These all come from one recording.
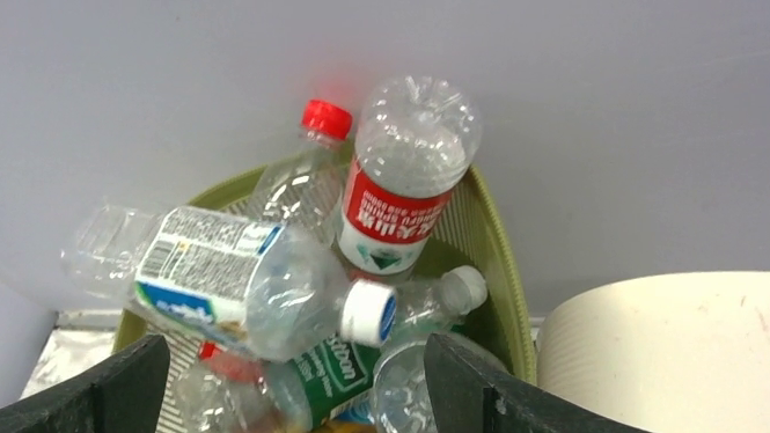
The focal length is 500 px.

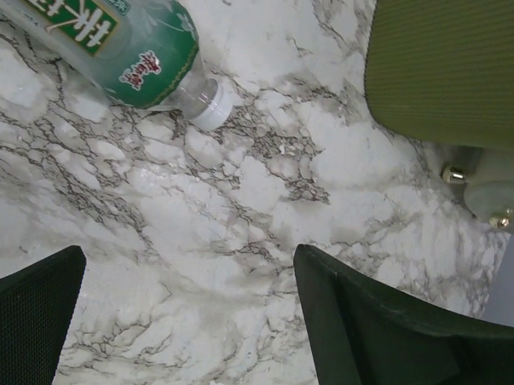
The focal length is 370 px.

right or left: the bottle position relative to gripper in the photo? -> Left.
